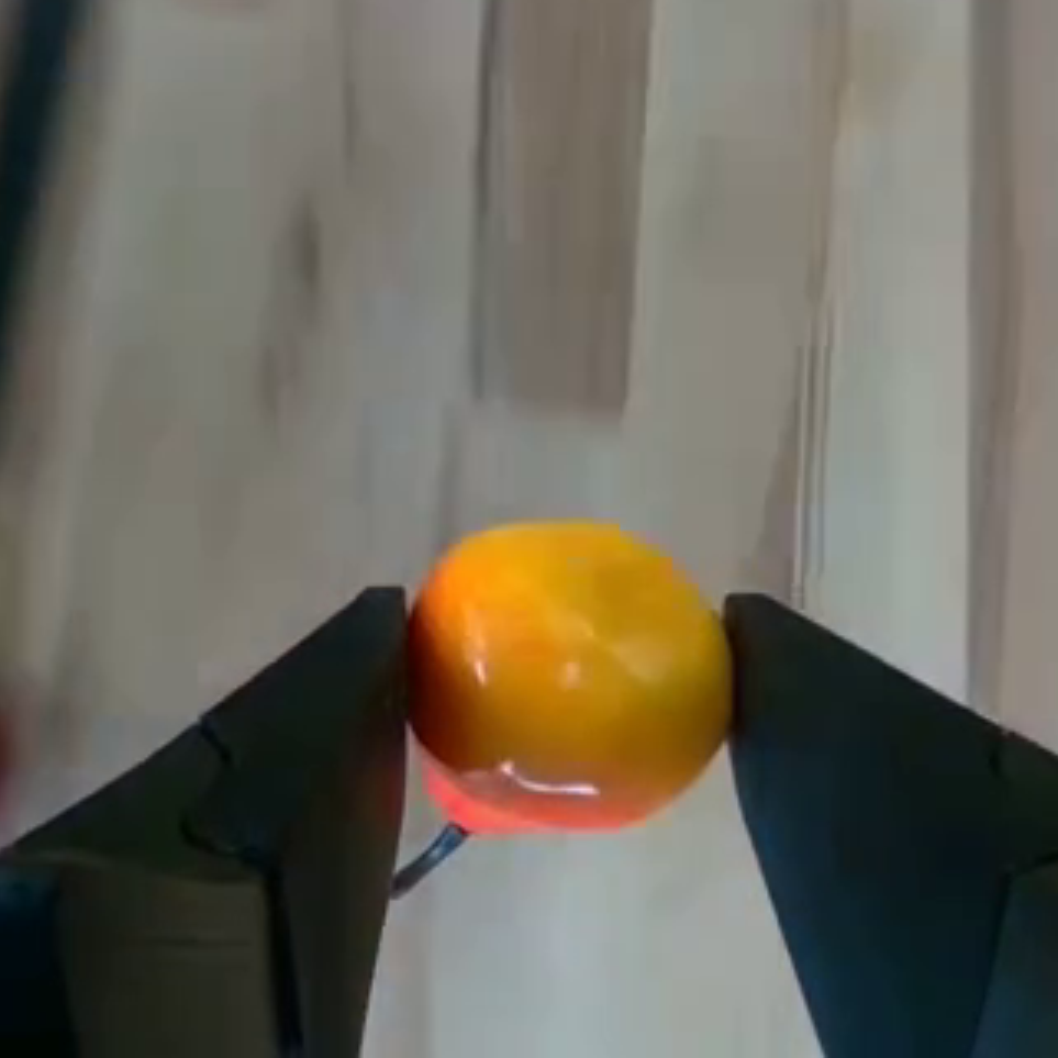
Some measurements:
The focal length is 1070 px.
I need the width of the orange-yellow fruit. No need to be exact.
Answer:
roughly 3 cm
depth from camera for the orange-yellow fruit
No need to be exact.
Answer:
roughly 9 cm
